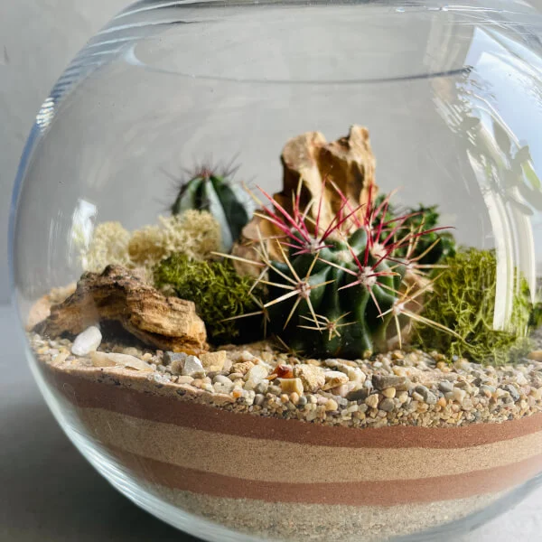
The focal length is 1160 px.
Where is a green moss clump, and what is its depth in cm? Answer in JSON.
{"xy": [473, 312], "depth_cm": 42.3}
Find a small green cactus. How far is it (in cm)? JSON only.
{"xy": [342, 280], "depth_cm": 42.0}
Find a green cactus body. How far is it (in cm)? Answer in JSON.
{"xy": [337, 299], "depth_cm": 42.0}
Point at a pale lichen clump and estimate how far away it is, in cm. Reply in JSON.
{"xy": [154, 242], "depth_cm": 48.9}
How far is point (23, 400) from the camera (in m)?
0.586
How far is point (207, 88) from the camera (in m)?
0.425
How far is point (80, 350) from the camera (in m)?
0.418
